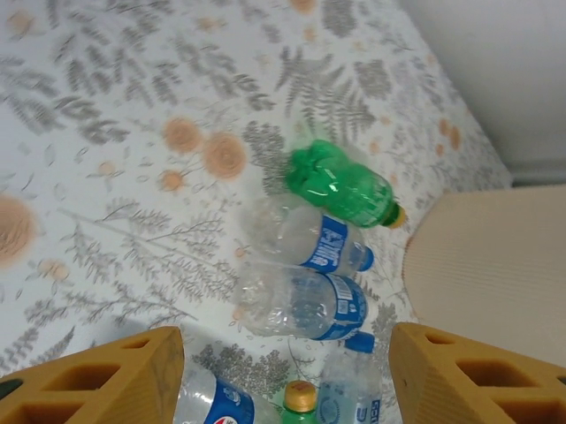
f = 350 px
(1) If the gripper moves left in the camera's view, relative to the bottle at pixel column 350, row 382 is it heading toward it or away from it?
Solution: away from it
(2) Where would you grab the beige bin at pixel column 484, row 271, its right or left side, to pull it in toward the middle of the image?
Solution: left
